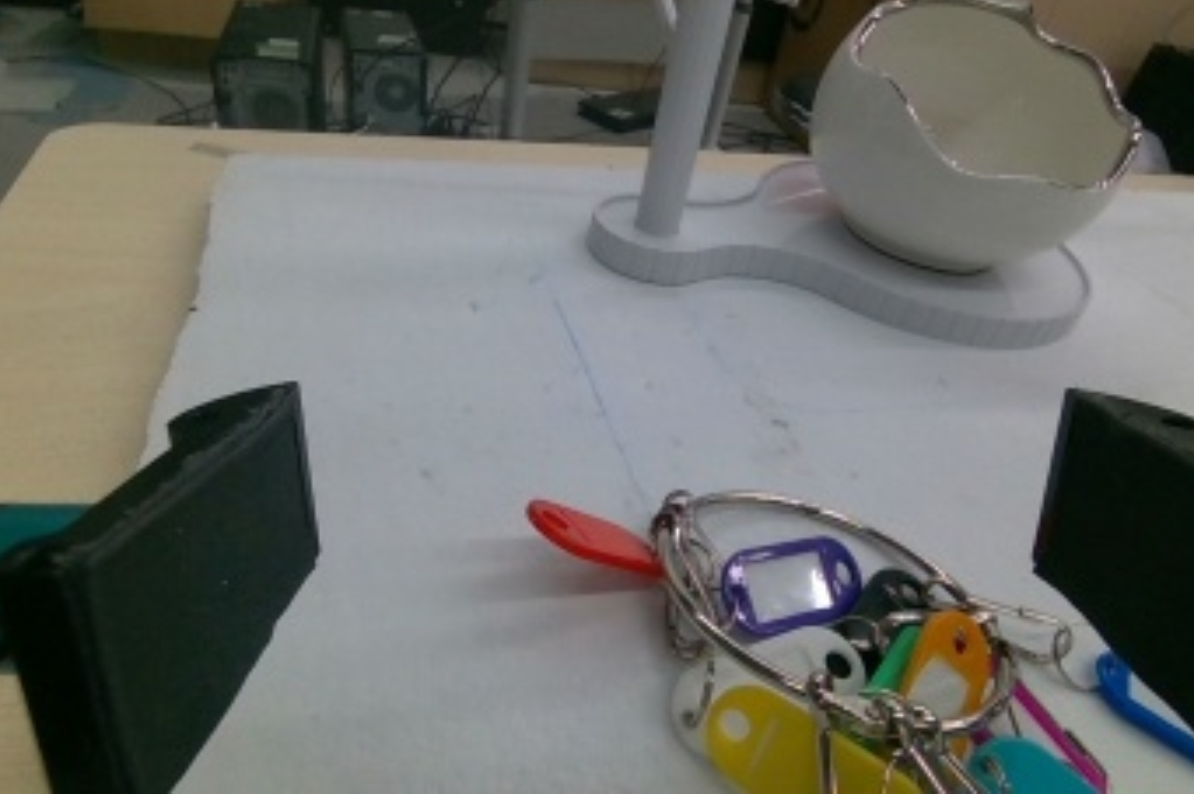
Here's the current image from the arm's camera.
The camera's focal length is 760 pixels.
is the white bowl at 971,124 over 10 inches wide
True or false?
false
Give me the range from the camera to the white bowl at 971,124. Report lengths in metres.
0.388 metres
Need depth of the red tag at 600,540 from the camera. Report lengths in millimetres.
187 millimetres
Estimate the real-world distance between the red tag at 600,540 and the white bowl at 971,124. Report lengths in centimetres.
32.5 centimetres
